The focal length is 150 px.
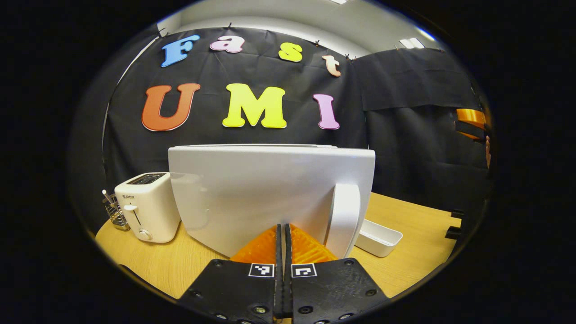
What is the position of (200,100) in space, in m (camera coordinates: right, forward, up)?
(-0.434, 0.563, 0.365)

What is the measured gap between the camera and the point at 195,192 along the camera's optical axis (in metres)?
0.173

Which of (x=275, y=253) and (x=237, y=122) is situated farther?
(x=237, y=122)

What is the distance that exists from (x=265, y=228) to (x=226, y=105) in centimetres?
70.2

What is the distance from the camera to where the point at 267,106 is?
28.68 inches

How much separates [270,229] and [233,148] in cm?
10.5

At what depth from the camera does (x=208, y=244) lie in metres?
0.200

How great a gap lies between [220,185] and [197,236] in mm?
167

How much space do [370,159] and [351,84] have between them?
1238 mm

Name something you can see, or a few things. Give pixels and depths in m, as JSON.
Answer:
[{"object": "microwave door", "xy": [265, 188], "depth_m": 0.142}]

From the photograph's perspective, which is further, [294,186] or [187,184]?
[187,184]

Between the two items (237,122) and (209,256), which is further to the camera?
(237,122)

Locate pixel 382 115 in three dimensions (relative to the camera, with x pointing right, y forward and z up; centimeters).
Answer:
(74.8, 88.7, 43.2)

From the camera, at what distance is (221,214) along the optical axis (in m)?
0.165

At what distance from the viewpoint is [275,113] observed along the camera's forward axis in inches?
29.58

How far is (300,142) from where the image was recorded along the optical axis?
81.1 centimetres

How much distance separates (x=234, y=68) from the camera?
0.610m

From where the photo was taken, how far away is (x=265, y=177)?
14.0 cm
